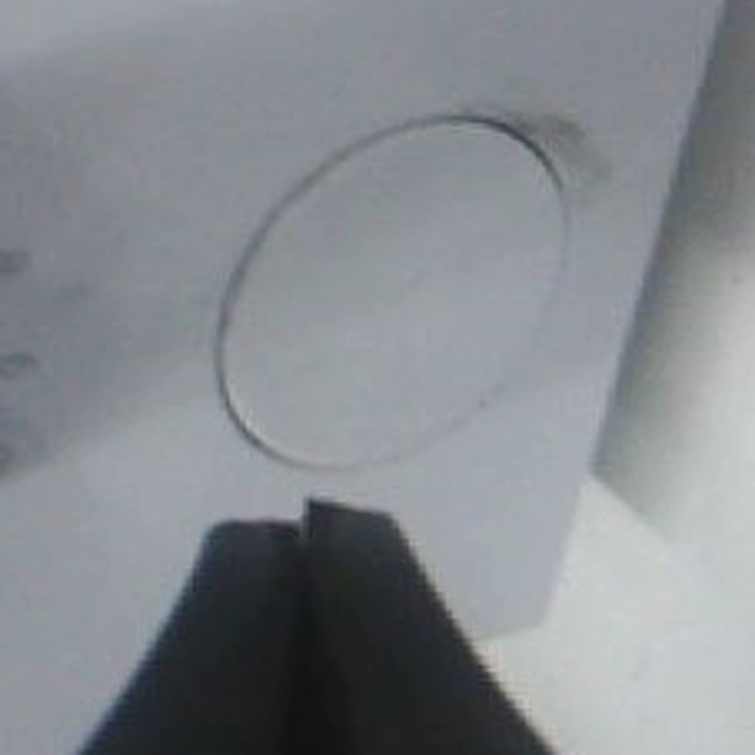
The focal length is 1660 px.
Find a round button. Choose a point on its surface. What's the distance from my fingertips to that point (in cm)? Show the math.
Where the fingertips would meet: at (295, 638), depth ≈ 12.0 cm
Round button: at (394, 294), depth ≈ 14.6 cm
Forward = object depth − fingertip depth = 14.6 − 12.0 = 2.6 cm
Right of the fingertips ≈ 0.9 cm
Down from the fingertips ≈ -2.4 cm
Straight-line distance = √(forward² + right² + down²) = √(2.6² + 0.9² + (-2.4)²) = 3.7 cm
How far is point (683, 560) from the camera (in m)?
0.185
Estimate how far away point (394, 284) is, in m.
0.145
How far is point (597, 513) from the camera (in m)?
0.198
